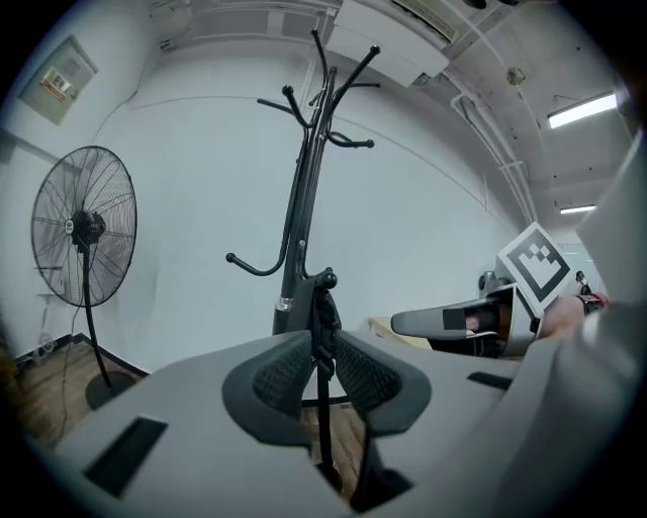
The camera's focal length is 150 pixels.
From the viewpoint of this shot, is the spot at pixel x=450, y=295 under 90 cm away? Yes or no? no
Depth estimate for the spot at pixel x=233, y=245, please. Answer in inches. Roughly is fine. 30 in
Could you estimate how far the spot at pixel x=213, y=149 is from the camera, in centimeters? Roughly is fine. 72 cm
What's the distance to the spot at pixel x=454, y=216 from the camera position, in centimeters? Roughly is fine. 140 cm
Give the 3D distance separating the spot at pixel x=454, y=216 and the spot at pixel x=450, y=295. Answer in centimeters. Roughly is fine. 89 cm
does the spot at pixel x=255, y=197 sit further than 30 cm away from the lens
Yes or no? yes
